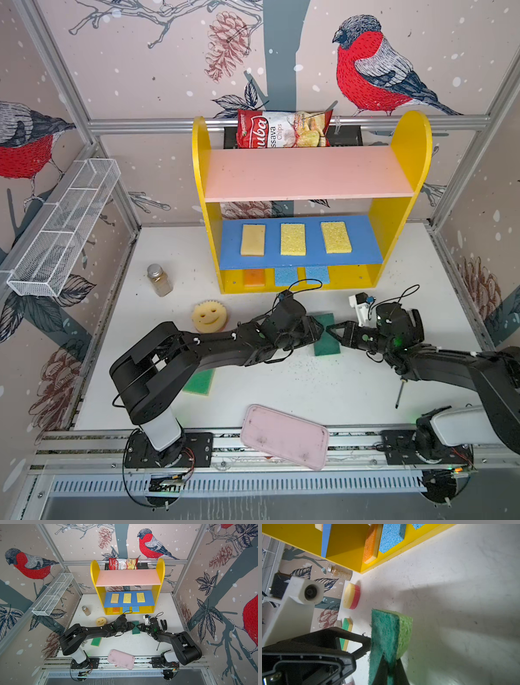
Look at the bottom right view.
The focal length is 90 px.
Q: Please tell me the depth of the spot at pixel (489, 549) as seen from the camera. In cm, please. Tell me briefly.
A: Around 9.3 cm.
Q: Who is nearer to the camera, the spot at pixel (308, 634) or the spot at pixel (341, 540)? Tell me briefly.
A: I'd say the spot at pixel (308, 634).
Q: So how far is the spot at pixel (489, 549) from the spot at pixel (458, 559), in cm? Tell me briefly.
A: approx 2.6 cm
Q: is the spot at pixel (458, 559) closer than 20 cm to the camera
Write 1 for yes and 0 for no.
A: 1
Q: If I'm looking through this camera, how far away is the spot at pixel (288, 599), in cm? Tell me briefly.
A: The camera is 10.5 cm from the spot at pixel (288, 599).
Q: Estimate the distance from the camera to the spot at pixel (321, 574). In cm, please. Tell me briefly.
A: Looks like 62.5 cm.
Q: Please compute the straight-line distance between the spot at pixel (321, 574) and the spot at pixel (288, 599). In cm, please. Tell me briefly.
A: The distance is about 65.8 cm.
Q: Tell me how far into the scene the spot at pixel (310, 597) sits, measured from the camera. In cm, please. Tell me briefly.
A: Estimated at 12.8 cm.
